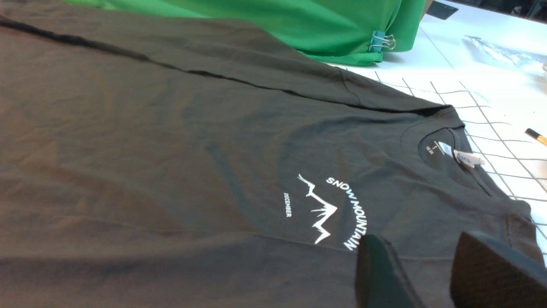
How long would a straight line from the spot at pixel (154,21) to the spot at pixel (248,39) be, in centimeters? 14.5 centimeters
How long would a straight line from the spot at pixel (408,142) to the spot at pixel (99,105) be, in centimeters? 34.9 centimeters
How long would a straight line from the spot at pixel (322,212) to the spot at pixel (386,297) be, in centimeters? 26.3 centimeters
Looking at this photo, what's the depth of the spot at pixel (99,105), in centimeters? 40.0 centimeters
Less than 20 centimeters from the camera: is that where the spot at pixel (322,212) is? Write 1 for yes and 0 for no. 0
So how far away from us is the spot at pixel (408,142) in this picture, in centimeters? 47.0 centimeters
